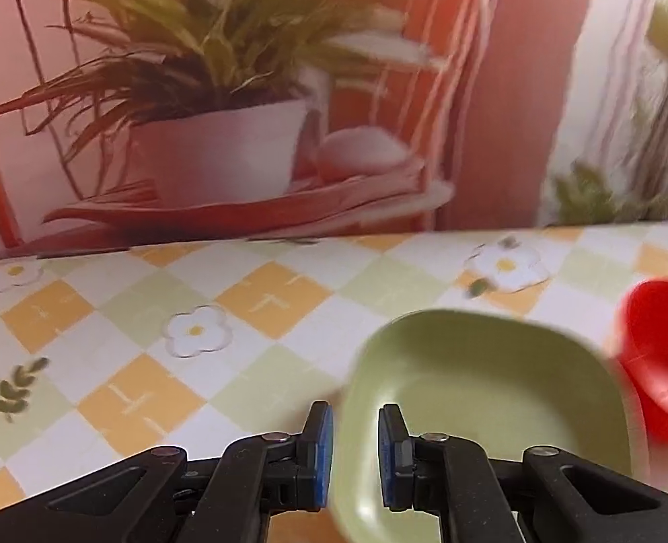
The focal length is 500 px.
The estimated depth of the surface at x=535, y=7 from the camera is 36.7 cm.
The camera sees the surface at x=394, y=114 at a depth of 42.3 cm.
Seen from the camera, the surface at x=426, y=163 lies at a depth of 46.9 cm.
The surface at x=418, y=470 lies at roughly 10.2 cm from the camera.
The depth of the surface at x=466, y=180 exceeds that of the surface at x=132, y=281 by 16.0 cm.
